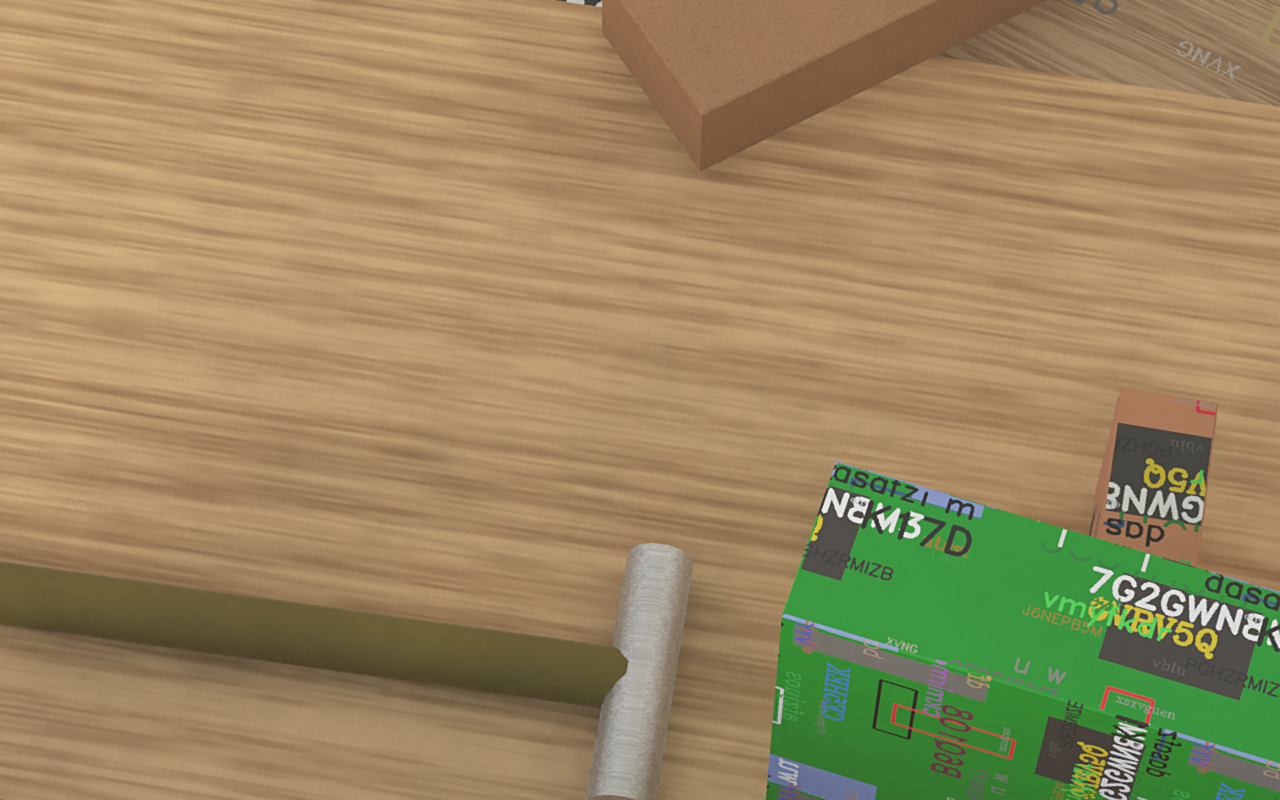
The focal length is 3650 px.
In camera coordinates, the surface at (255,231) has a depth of 1.56 m.
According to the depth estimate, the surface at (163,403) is 1.52 m from the camera.
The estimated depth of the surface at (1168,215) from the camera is 1.57 m.
